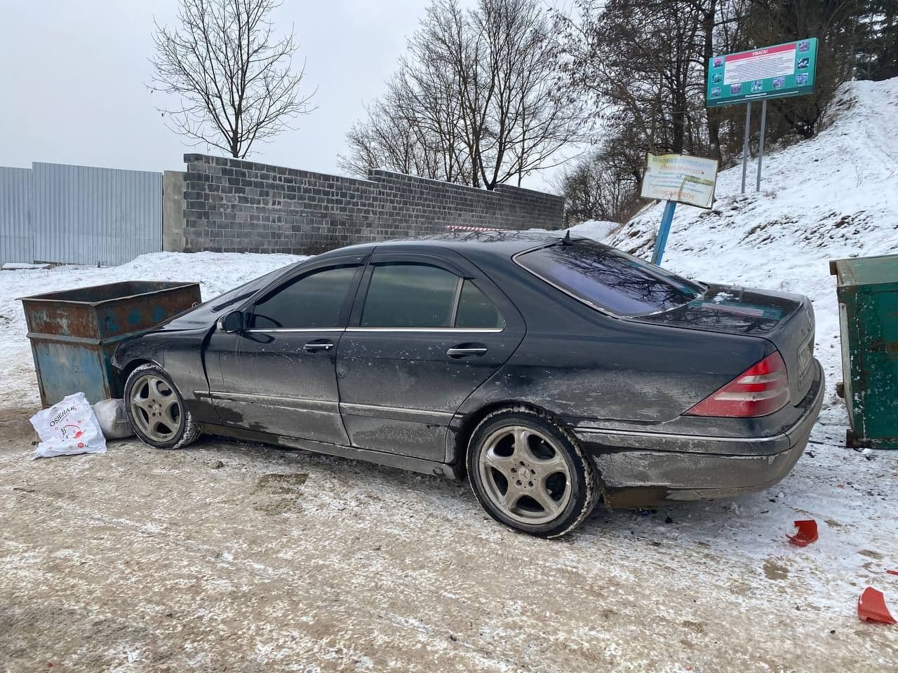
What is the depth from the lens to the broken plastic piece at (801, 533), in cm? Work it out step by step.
Edges: (788, 537), (818, 537)
Real span across the view ≈ 15.1 cm
Apparent span = 818 - 788 = 30 px
Focal length ≈ 630 px
Depth = focal length · real span / apparent span = 630 · 15.1 / 30 = 317.1 cm
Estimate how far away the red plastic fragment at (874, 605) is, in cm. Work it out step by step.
Edges: (858, 617), (893, 617)
Real span across the view ≈ 14.2 cm
Apparent span = 893 - 858 = 35 px
Depth = focal length · real span / apparent span = 630 · 14.2 / 35 = 255.6 cm
